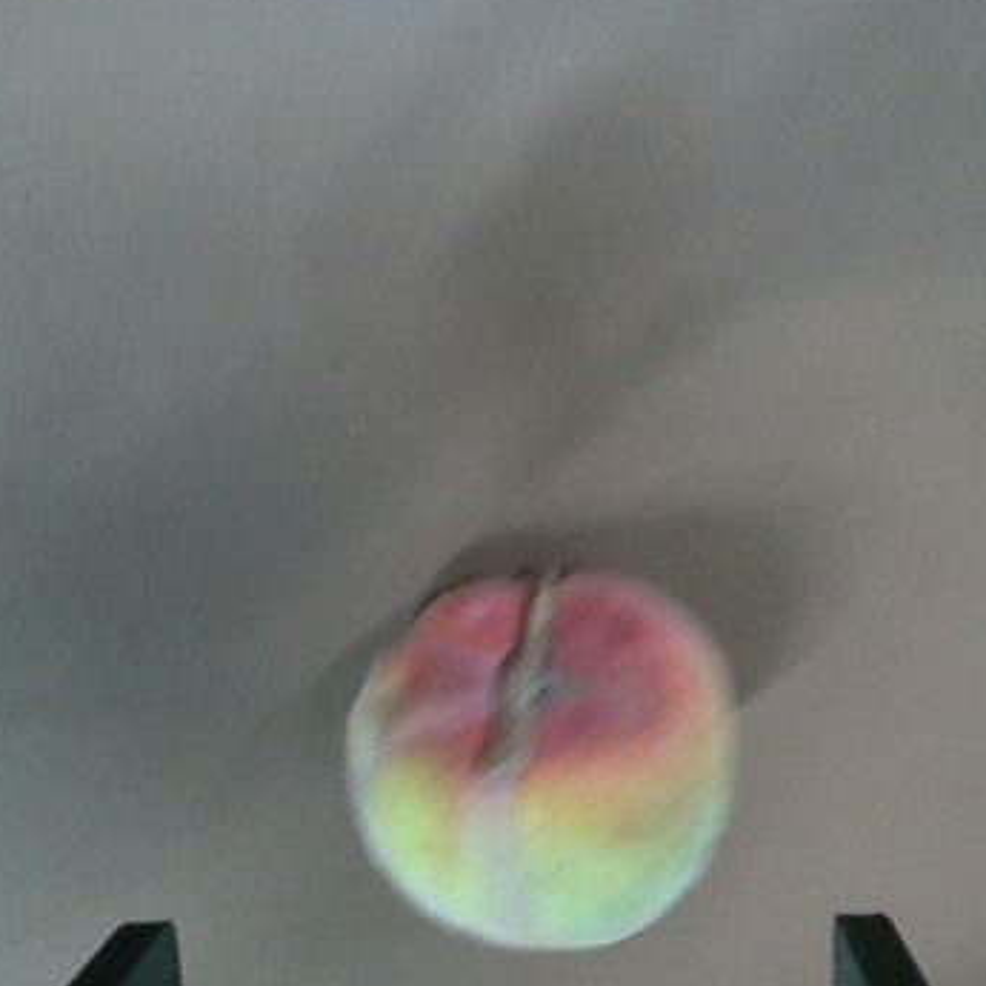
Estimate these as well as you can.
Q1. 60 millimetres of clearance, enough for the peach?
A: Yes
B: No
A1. B

